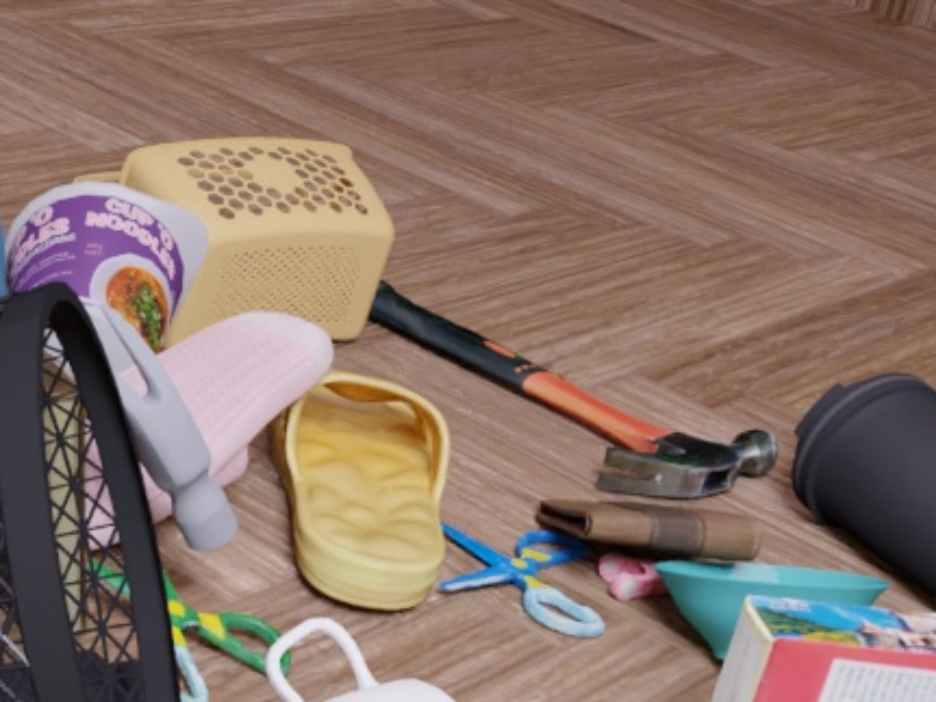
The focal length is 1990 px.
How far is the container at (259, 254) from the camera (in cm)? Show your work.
Opposite edges: (107, 177), (368, 177)
Actual span across the line of sight ≈ 18.1 cm
Span in the image = 368 - 107 = 261 px
Depth = focal length · actual span / span in the image = 1990 · 18.1 / 261 = 138.0 cm
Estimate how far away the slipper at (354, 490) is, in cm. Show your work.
Opposite edges: (360, 375), (362, 609)
Actual span across the line of sight ≈ 13.6 cm
Span in the image = √((362 - 360)² + (609 - 375)²) = 234 px
Depth = focal length · actual span / span in the image = 1990 · 13.6 / 234 = 115.7 cm
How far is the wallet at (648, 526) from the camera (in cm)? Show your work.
Opposite edges: (538, 520), (759, 539)
Actual span across the line of sight ≈ 12.7 cm
Span in the image = √((759 - 538)² + (539 - 520)²) = 222 px
Depth = focal length · actual span / span in the image = 1990 · 12.7 / 222 = 113.8 cm
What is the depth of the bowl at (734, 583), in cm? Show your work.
Opposite edges: (661, 582), (888, 586)
Actual span across the line of sight ≈ 12.1 cm
Span in the image = √((888 - 661)² + (586 - 582)²) = 227 px
Depth = focal length · actual span / span in the image = 1990 · 12.1 / 227 = 106.1 cm
